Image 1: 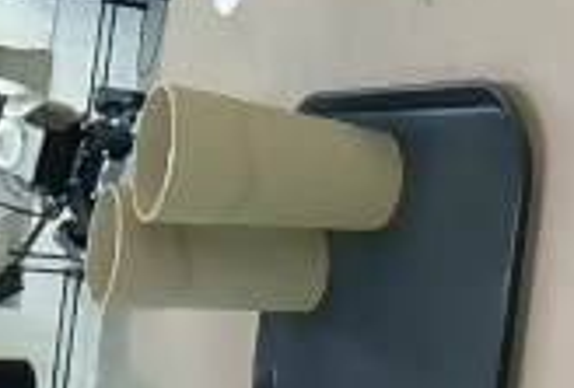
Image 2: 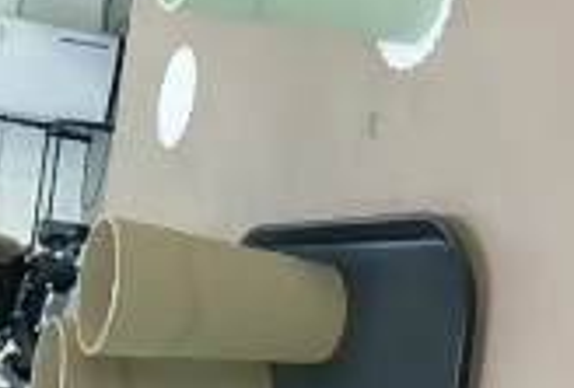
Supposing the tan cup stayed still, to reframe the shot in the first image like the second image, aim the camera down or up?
up
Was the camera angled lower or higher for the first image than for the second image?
lower
